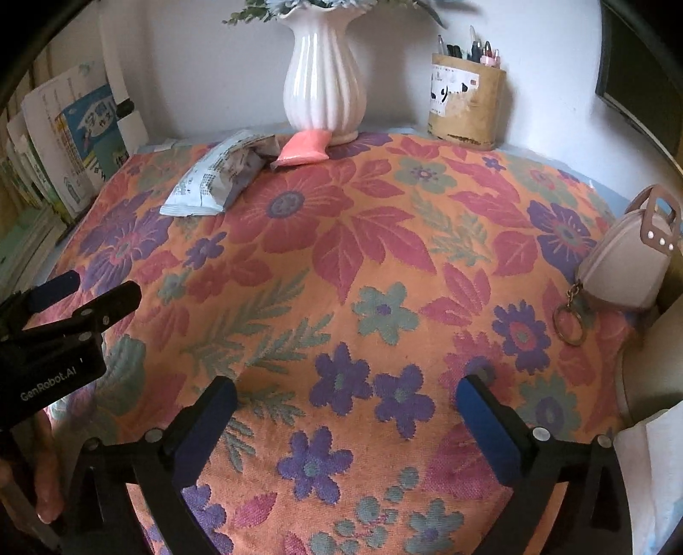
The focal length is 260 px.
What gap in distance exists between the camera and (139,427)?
98 millimetres

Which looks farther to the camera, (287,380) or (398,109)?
(398,109)

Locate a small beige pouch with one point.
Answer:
(628, 265)

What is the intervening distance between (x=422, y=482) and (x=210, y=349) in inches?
4.74

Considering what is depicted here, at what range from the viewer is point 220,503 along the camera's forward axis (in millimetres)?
81

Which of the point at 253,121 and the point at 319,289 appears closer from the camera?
the point at 319,289

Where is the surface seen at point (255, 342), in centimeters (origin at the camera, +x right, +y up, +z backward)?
(-4.5, -2.0, -12.7)

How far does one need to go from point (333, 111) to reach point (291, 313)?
0.216 meters

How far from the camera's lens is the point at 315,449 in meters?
0.098

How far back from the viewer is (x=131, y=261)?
17.0 cm

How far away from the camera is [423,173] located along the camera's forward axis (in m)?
0.215

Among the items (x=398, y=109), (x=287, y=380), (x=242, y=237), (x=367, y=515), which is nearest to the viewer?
(x=367, y=515)

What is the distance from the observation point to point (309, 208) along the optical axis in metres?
0.187

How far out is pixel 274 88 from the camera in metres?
0.290

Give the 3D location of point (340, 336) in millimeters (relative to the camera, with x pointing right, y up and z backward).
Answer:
(-2, -16, -128)

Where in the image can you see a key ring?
(570, 318)

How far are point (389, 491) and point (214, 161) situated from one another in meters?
0.252

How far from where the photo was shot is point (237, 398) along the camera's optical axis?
110mm

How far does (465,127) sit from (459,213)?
16.3cm
